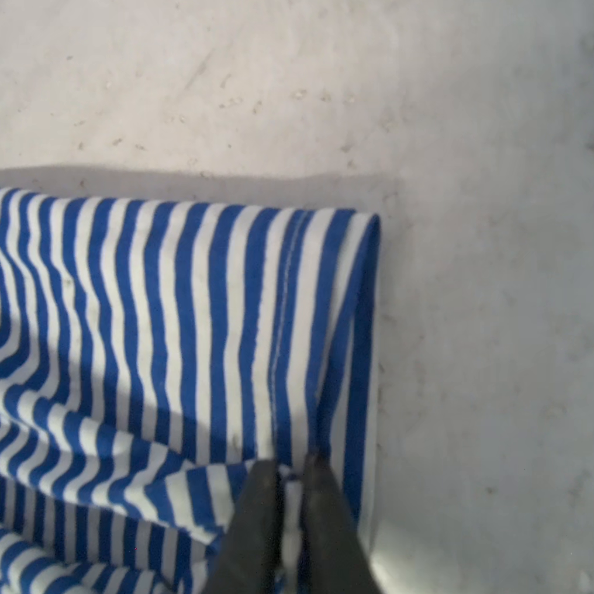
Input: Can you tell me how I should move the hand, sideways, vertically and forward or back, to get to the hem at (359, 310)?
Output: right by 1.6 centimeters / up by 3.7 centimeters / forward by 1.5 centimeters
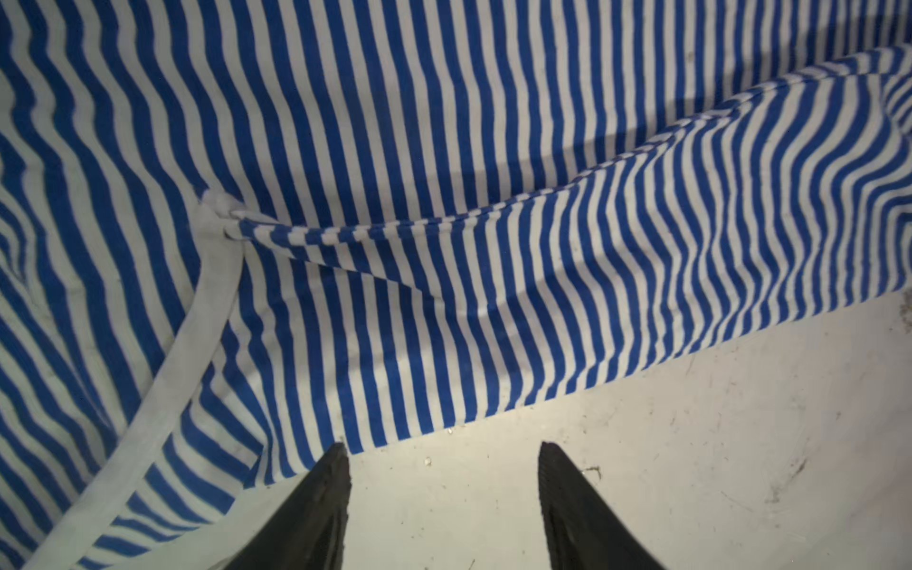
Input: Can you tell me how I should move the hand, sideways, vertically and forward or back, to get to the white armhole binding at (198, 345)?
Output: left by 9.7 centimeters / up by 1.2 centimeters / forward by 3.7 centimeters
